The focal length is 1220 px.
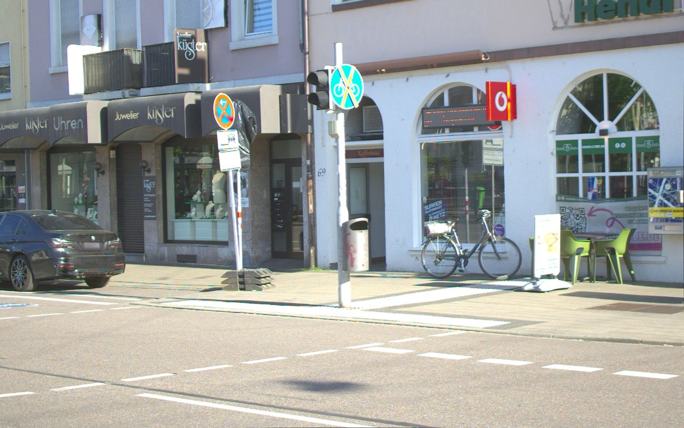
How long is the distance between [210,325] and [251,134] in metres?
7.21

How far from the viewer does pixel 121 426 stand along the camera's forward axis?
791 centimetres

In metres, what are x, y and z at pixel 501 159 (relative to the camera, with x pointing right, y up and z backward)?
(3.34, 1.03, -25.29)

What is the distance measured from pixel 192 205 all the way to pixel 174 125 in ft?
15.6

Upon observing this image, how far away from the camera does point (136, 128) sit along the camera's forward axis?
2688 cm

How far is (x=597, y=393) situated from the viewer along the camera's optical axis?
9.11 metres

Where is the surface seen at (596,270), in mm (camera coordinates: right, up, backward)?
(4184, -988, -19907)

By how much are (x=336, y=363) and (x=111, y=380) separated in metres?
1.99

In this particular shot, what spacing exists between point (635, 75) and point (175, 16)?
10.9 m

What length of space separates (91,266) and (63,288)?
53.0 inches

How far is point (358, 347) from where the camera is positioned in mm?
12083

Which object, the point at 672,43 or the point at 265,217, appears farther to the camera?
the point at 265,217

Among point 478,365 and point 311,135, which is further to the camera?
point 311,135

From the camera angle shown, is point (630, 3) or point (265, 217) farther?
point (265, 217)

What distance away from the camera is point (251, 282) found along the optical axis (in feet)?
67.6

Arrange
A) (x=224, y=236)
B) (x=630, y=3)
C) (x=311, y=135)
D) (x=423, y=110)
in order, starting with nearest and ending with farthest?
(x=630, y=3)
(x=423, y=110)
(x=311, y=135)
(x=224, y=236)

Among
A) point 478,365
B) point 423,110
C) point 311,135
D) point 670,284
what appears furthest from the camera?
point 311,135

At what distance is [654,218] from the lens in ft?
63.9

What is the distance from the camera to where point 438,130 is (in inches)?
888

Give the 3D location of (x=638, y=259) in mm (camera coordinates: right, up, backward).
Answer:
(4745, -789, -19375)

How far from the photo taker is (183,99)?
25400 millimetres

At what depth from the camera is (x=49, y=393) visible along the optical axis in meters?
9.38

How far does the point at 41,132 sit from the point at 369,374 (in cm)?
2233
